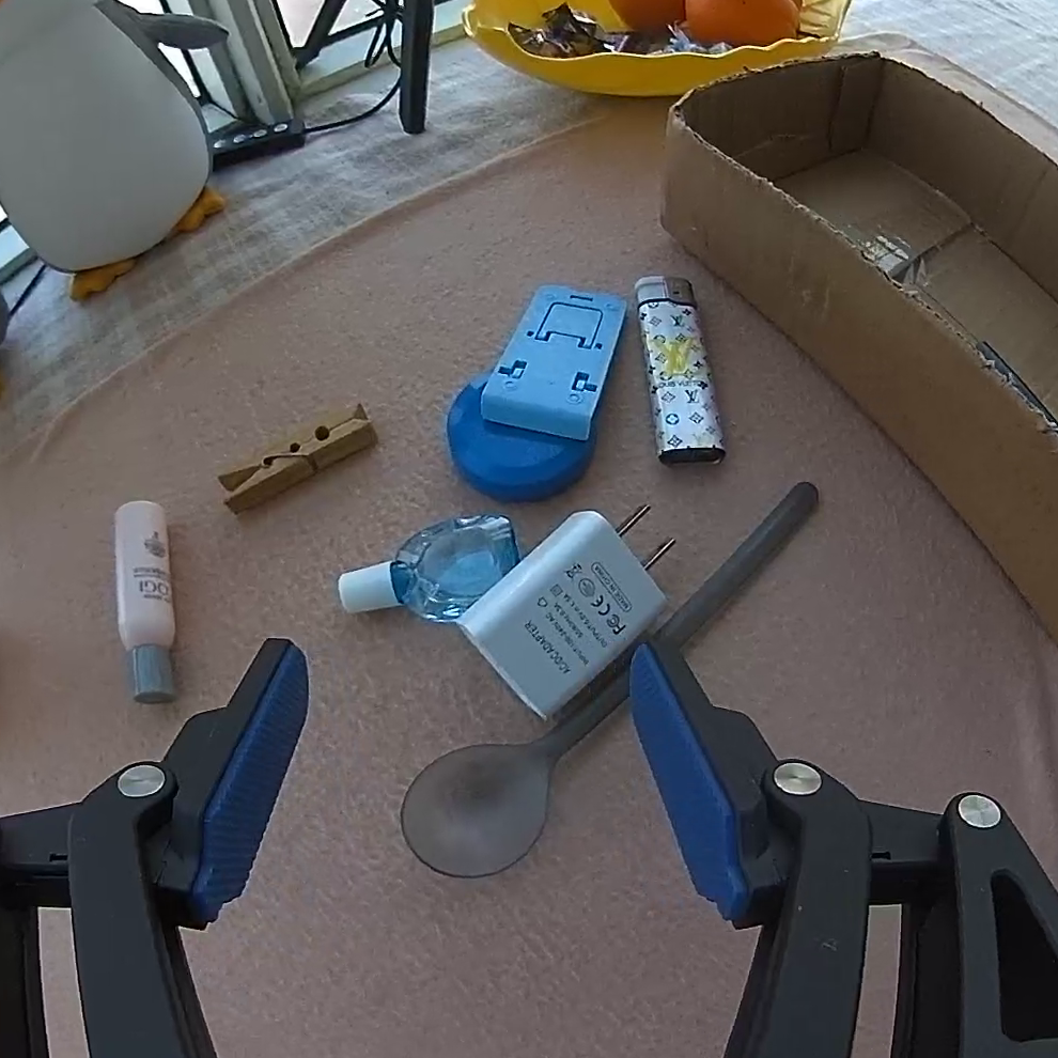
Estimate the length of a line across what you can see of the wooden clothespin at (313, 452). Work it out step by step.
Physical span ~ 5.9 cm
Edge pixels: (223, 499), (372, 422)
Apparent span = sqrt((372 - 223)**2 + (499 - 422)**2) = 168 px
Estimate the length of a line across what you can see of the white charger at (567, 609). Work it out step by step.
Physical span ~ 4.7 cm
Edge pixels: (498, 673), (630, 552)
Apparent span = sqrt((630 - 498)**2 + (673 - 552)**2) = 179 px
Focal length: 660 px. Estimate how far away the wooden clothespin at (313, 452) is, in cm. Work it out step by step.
Distance from the camera = focal length * physical span / apparent span = 660 * 5.9 / 168 = 23.2 cm
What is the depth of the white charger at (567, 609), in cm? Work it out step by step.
Distance from the camera = focal length * physical span / apparent span = 660 * 4.7 / 179 = 17.3 cm
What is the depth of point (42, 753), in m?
0.188
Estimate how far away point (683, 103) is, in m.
0.213
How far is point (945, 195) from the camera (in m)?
0.250
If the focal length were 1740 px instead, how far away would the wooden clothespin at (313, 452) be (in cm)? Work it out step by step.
Distance from the camera = focal length * physical span / apparent span = 1740 * 5.9 / 168 = 61.1 cm
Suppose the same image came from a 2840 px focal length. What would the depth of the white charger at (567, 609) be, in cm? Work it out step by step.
Distance from the camera = focal length * physical span / apparent span = 2840 * 4.7 / 179 = 74.6 cm
